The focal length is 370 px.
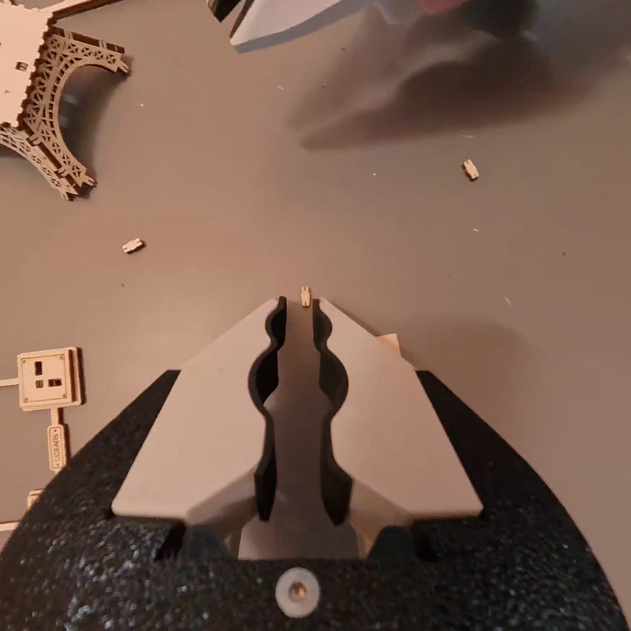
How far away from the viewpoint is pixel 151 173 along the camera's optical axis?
168mm

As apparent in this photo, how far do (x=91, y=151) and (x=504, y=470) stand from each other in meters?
0.200

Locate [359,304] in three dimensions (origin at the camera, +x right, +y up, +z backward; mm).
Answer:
(18, 4, -162)

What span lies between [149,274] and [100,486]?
115mm

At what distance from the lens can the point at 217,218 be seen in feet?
0.544

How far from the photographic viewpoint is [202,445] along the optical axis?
0.073 meters

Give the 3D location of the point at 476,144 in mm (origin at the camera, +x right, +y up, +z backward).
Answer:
(70, 75, -172)

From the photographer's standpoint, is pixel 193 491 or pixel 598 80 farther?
pixel 598 80

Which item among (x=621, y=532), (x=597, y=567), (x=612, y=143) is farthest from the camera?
(x=612, y=143)

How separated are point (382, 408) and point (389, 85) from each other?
0.155m

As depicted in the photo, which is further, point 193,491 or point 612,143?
point 612,143

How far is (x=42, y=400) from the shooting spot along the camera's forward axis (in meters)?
0.148

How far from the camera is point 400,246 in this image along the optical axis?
0.165 metres

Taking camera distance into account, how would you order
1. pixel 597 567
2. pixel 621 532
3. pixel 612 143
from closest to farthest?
pixel 597 567
pixel 621 532
pixel 612 143

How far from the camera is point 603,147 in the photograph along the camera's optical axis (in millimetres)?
173

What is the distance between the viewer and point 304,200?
0.168 m

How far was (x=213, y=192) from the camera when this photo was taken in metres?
0.168

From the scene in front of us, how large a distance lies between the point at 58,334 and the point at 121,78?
0.396 feet

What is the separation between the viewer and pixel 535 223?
16.8 centimetres

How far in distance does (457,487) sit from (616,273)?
0.491ft

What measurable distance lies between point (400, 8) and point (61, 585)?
17.8cm

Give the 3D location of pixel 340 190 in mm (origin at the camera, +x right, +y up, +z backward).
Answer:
(10, 55, -169)
